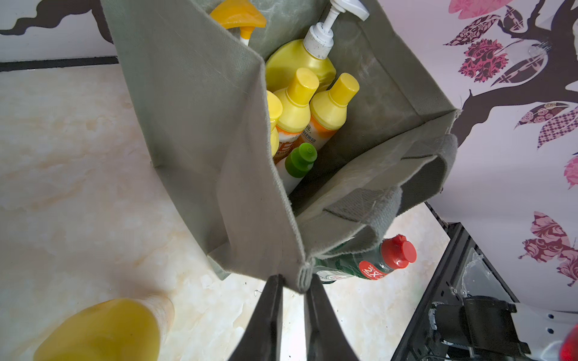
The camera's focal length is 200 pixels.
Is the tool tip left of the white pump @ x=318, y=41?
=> yes
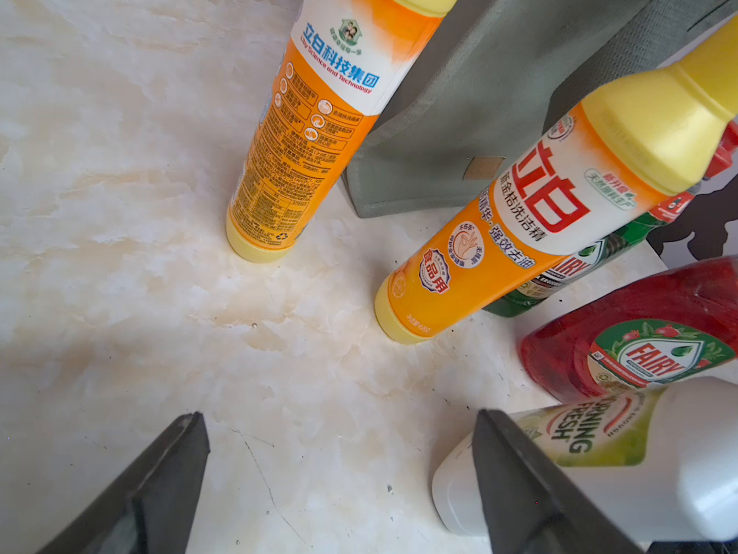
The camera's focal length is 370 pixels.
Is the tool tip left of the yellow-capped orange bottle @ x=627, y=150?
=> yes
